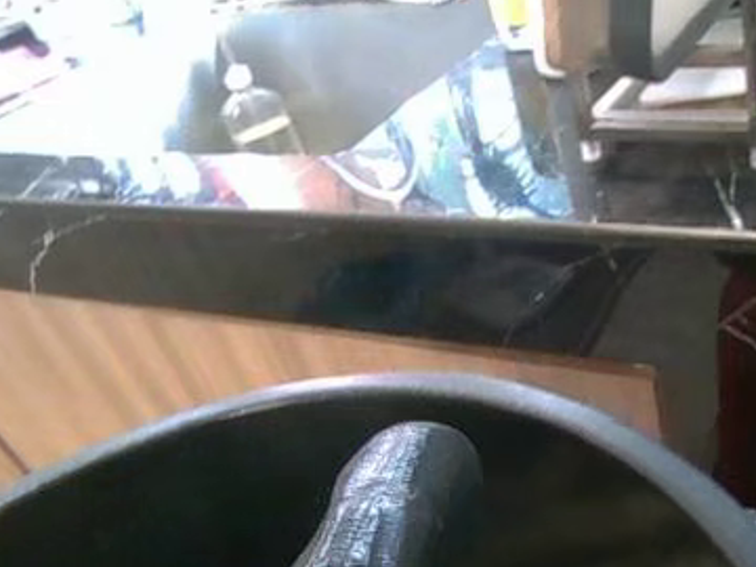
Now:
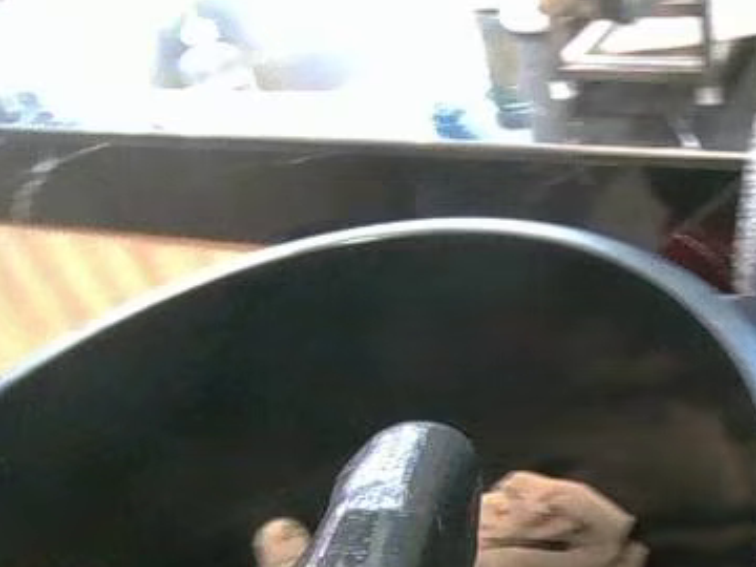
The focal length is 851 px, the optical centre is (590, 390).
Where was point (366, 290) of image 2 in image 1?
[300, 460]
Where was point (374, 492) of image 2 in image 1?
on the gripper
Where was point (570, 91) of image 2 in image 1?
[601, 152]
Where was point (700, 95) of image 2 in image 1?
[751, 156]
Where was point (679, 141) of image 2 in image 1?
[726, 216]
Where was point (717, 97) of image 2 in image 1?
out of view
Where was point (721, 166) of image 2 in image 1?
out of view
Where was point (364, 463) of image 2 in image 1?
on the gripper
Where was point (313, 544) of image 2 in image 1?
on the gripper
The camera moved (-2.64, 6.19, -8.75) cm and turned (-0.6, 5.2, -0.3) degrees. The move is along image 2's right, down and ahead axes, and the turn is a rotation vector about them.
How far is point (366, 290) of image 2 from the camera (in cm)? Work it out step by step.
Match in image 1: (300, 460)
Lens distortion: small
Without the rotation = (300, 460) rotated by (0.6, -5.2, 0.3) degrees = (211, 452)
Shift in y = 452 − 290 = 162 px
Pixels from centre = 452 − 390 = 62 px
Depth = (focal length × move down − pixels from centre × move ahead) ÷ shift = (851 × 6.19 − 62 × (-8.75)) ÷ 162 = (5267.69 − (-542.5)) ÷ 162 = 5810.19 ÷ 162 = 35.9 cm
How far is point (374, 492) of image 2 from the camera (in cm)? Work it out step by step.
Match in image 1: it moves with the camera, so can't triangulate
Depth ≈ 7.6 cm
